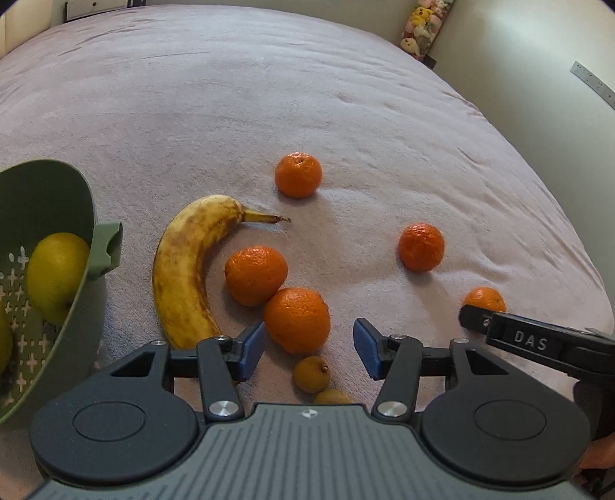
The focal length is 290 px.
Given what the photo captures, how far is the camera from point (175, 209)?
23.7 centimetres

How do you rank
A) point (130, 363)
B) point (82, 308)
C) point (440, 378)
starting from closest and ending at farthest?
point (130, 363), point (82, 308), point (440, 378)

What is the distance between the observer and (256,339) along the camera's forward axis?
12.2 cm

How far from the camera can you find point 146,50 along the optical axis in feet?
1.473

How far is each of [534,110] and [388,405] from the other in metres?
1.925

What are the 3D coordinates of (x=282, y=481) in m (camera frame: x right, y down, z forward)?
(-0.005, 0.041, 0.041)

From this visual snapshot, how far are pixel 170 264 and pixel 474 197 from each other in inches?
16.74

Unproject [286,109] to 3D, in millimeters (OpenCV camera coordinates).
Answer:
(-33, -219, 384)

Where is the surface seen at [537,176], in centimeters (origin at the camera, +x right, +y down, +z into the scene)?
(69.5, -24.7, 64.6)

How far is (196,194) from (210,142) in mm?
87

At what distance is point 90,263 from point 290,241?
169mm

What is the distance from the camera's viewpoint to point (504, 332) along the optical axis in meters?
0.138

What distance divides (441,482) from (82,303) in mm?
145

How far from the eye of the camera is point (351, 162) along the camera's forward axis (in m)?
0.340

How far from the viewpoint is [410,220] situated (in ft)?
1.011

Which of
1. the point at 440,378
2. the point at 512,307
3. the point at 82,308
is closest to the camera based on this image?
the point at 82,308

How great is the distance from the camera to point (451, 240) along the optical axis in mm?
312

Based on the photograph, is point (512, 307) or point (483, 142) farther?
point (483, 142)

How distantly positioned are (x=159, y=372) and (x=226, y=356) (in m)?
0.033

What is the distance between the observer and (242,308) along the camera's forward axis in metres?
0.205

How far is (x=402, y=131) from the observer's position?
17.34 inches

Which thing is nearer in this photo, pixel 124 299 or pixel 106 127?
pixel 124 299

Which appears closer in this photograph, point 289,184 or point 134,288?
point 134,288
